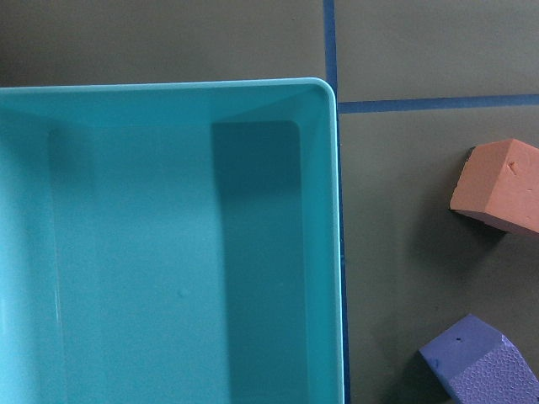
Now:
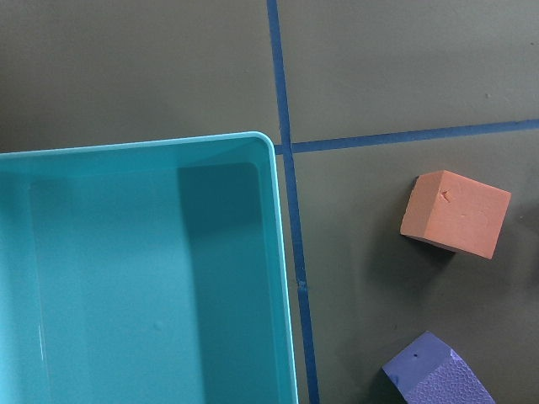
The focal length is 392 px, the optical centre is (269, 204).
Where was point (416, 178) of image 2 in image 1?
[472, 148]
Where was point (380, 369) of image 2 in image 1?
[416, 352]
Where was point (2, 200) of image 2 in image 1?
[18, 147]
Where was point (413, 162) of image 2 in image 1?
[469, 130]
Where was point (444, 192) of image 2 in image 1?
[511, 163]
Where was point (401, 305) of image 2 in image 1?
[444, 285]
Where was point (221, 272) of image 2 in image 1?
[253, 239]
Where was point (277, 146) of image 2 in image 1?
hidden
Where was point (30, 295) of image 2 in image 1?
[45, 254]
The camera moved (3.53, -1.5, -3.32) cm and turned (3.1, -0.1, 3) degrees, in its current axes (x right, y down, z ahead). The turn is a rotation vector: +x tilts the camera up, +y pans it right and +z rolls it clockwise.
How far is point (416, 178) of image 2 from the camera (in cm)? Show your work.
Match in image 1: (472, 148)
Lens distortion: small
Corrected for the turn = (472, 148) rotated by (-3.1, 0.1, -3) degrees = (469, 159)
Disparity in x = 469 - 416 = 53 px
Pixels from centre = 469 - 269 = 200 px
Depth = (focal length * move right - pixels from centre * move ahead) / disparity = (392 * 3.53 - 200 * (-3.32)) / 53 = (1383.76 - (-664)) / 53 = 2047.76 / 53 = 38.6 cm
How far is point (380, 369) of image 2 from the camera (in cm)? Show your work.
Match in image 1: (416, 352)
Lens distortion: small
Corrected for the turn = (416, 352) rotated by (-3.1, 0.1, -3) degrees = (428, 369)
Disparity in x = 428 - 380 = 48 px
Pixels from centre = 428 - 269 = 159 px
Depth = (focal length * move right - pixels from centre * move ahead) / disparity = (392 * 3.53 - 159 * (-3.32)) / 48 = (1383.76 - (-527.88)) / 48 = 1911.64 / 48 = 39.8 cm
